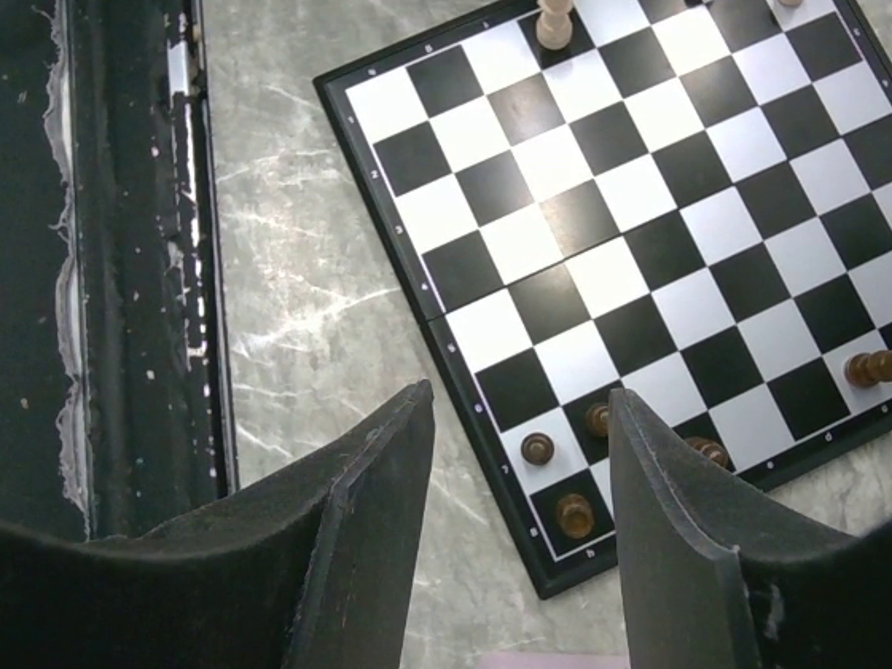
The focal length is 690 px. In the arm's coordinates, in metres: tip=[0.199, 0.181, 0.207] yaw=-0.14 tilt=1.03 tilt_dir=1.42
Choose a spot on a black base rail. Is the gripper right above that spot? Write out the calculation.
Black base rail: at (97, 226)
Where the gripper would land: (528, 420)
Error right in the image ≈ -0.224 m
Error up in the image ≈ 0.099 m
Image right, in the arm's axes = (cos(yaw), sin(yaw)) = (cos(-0.14), sin(-0.14)) = (0.990, -0.140)
Image up, in the arm's axes = (-sin(yaw), cos(yaw)) = (0.140, 0.990)
Move = error right × image right + error up × image up = -0.224 × (0.990, -0.140) + 0.099 × (0.140, 0.990) = (-0.208, 0.129) m
Goal = tip + move = (0.199, 0.181) + (-0.208, 0.129) = (-0.009, 0.310) m
Length of the move = √((-0.208)² + 0.129²) = 0.245 m
Lined up (within 0.02 m)? 0.245 ≥ 0.02, so no
